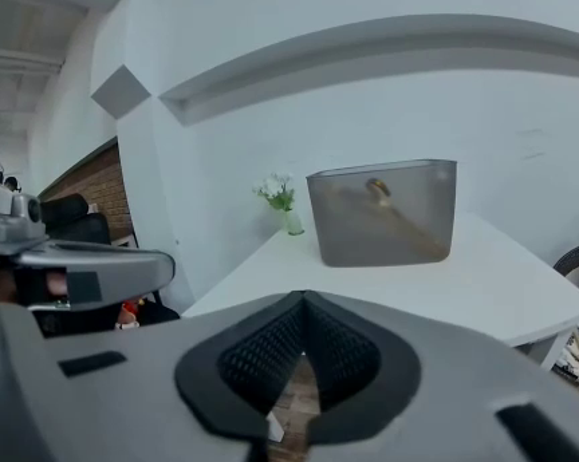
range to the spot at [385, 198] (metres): 0.408
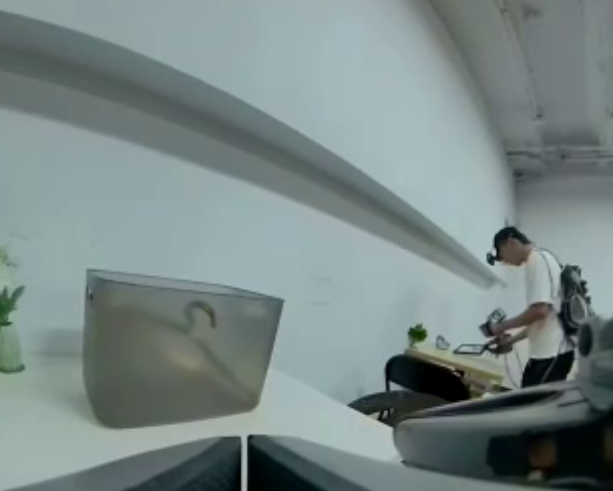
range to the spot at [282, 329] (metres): 1.115
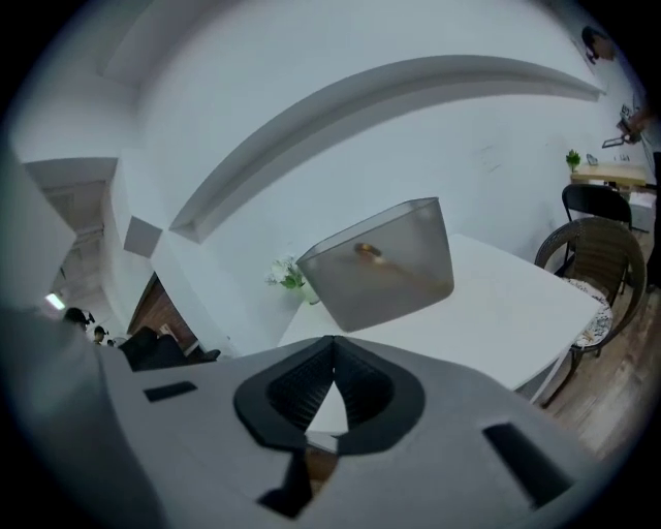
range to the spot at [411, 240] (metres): 0.293
